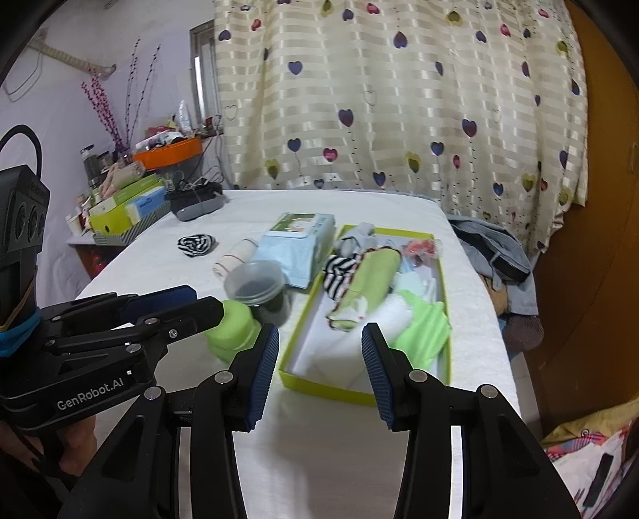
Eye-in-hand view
camera depth of the spot at pixel x=221, y=97: 59 cm
camera depth of the spot at pixel x=230, y=327: 21 cm
camera depth of the spot at pixel x=109, y=234: 54 cm
camera depth of the spot at pixel x=276, y=334: 12 cm
